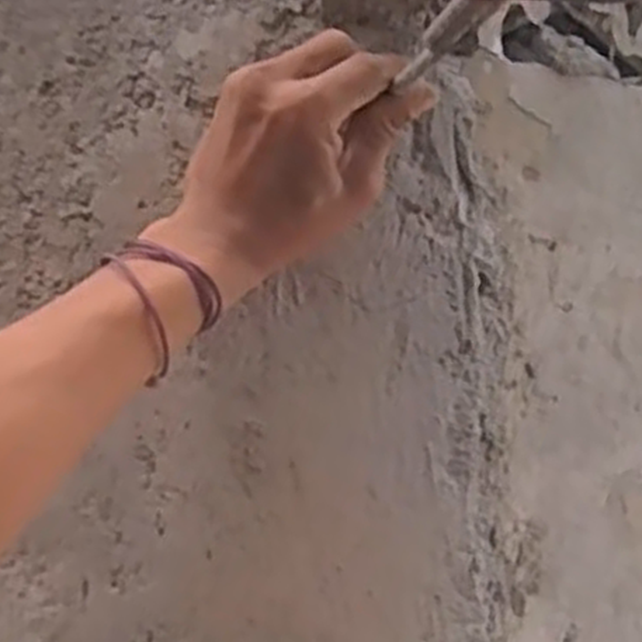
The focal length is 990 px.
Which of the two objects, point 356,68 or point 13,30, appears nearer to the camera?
point 356,68

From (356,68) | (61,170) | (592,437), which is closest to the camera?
(356,68)

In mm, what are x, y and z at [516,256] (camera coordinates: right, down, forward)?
(106, -35, 530)

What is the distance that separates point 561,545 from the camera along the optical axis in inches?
21.17

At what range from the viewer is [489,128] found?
529 millimetres

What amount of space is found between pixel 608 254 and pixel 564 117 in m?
0.084

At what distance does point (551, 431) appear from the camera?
0.540 meters

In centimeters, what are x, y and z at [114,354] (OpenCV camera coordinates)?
(-7.9, 1.3, 38.9)

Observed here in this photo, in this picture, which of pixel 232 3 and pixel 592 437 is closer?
pixel 232 3

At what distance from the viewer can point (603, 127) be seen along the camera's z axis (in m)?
0.570

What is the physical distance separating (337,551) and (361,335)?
4.22 inches

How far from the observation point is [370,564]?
0.490 meters

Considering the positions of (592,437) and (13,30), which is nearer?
(13,30)

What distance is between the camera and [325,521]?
1.605 feet

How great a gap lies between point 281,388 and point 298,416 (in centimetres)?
1.6

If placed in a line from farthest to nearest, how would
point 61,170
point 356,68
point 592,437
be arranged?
1. point 592,437
2. point 61,170
3. point 356,68

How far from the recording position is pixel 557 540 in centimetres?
53.7

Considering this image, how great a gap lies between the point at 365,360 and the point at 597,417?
15.2cm

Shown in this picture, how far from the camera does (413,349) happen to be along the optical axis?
49.9cm

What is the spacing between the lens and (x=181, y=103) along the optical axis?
19.14 inches

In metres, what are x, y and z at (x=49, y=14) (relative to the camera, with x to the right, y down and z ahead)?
(-0.127, -0.145, 0.480)

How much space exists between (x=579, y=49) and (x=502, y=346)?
0.602ft

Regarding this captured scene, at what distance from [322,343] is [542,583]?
7.13 inches
